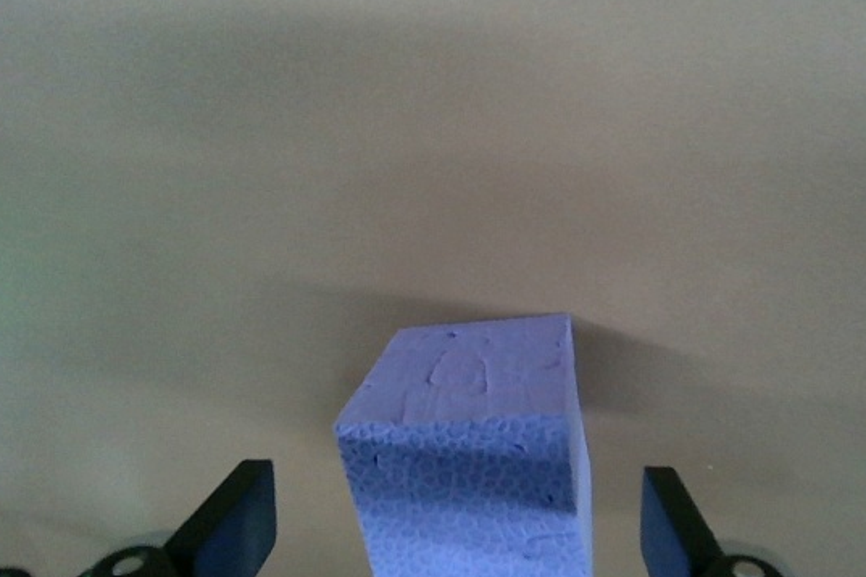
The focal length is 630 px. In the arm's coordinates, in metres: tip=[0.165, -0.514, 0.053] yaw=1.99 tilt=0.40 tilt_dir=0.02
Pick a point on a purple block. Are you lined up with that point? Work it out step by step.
Purple block: at (470, 485)
Going straight down, the gripper lands at: (459, 496)
Error right in the image: about 0.006 m
Error up in the image: about 0.014 m
Image right, in the arm's axes = (cos(yaw), sin(yaw)) = (cos(1.99), sin(1.99)) = (-0.407, 0.913)
Image up, in the arm's axes = (-sin(yaw), cos(yaw)) = (-0.913, -0.407)
Move = error right * image right + error up * image up = 0.006 * (-0.407, 0.913) + 0.014 * (-0.913, -0.407) = (-0.015, 0.000) m
Target = tip + move = (0.165, -0.514) + (-0.015, 0.000) = (0.150, -0.514) m
Length of the move = sqrt((-0.015)^2 + 0.000^2) = 0.015 m
Lined up (within 0.02 m)? 0.015 < 0.02, so yes
